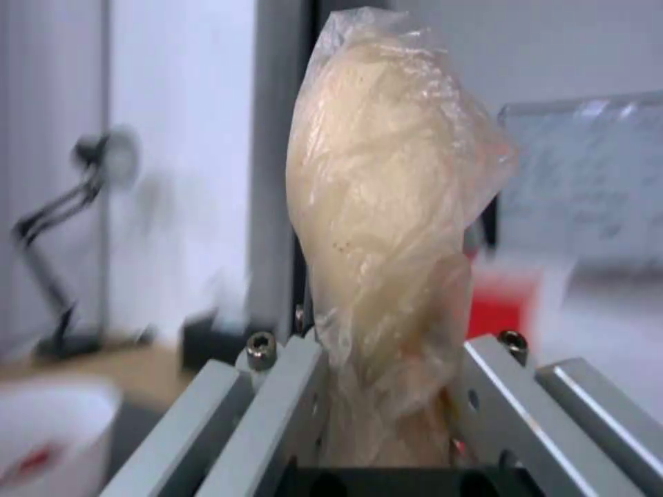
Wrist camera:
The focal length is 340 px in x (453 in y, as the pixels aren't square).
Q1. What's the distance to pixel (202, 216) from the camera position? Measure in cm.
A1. 94.2 centimeters from the camera.

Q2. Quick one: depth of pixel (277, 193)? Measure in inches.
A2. Estimated at 40.3 inches.

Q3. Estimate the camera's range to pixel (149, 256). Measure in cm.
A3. 100.8 centimeters from the camera.

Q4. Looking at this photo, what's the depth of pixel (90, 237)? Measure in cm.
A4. Around 104.1 centimeters.

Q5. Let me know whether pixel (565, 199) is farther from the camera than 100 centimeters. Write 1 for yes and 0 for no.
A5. 1

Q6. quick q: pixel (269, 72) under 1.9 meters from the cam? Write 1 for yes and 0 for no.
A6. 1

